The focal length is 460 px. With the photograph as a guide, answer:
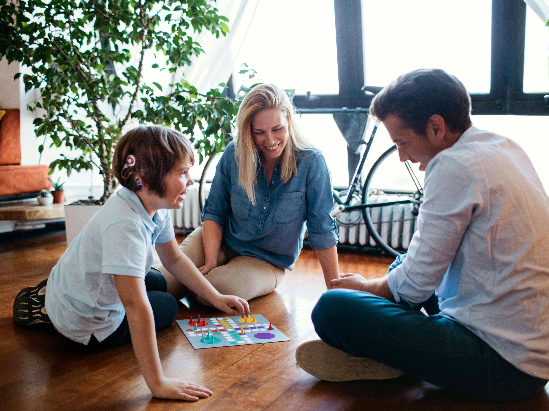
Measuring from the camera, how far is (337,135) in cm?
330

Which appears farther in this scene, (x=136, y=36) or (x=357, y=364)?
(x=136, y=36)

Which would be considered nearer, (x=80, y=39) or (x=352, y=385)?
(x=352, y=385)

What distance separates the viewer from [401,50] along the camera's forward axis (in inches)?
115

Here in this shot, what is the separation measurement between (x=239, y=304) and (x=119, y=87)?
1661mm

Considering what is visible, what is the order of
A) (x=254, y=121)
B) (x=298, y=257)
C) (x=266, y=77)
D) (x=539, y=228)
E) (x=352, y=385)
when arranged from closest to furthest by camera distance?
(x=539, y=228)
(x=352, y=385)
(x=254, y=121)
(x=298, y=257)
(x=266, y=77)

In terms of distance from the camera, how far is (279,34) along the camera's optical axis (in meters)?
3.27

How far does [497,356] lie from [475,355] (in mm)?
47

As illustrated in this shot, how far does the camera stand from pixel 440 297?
1160 millimetres

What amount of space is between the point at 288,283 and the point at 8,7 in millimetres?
1918

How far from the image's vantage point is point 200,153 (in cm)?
244

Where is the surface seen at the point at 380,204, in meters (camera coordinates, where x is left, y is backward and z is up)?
(-0.61, -2.64, 0.01)

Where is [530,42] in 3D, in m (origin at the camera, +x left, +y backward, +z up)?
(-1.41, -2.54, 0.90)

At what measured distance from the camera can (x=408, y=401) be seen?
1.12 metres

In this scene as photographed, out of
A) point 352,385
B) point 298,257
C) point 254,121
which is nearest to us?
point 352,385

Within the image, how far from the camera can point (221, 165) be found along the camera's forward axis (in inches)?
76.3

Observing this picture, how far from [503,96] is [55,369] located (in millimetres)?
2610

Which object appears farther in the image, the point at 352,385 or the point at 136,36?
the point at 136,36

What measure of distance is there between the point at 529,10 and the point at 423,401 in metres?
2.30

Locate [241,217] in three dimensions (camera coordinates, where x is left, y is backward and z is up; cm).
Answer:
(14, -188, -5)

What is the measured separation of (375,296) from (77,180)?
313 centimetres

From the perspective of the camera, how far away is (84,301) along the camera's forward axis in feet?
4.10

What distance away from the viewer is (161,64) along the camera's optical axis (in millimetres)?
3554
